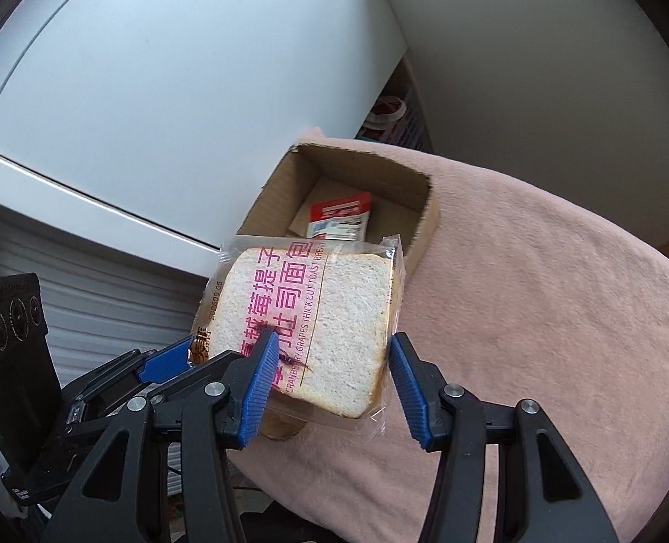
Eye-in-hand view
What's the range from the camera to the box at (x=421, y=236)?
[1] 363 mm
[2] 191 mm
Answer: [2]
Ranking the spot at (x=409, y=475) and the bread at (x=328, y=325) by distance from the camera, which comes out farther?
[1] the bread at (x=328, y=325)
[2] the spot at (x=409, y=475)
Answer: [2]
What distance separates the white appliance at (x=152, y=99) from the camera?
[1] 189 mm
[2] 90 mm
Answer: [1]
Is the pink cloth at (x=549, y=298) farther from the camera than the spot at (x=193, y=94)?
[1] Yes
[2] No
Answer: [2]
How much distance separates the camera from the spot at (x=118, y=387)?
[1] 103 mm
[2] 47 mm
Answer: [1]
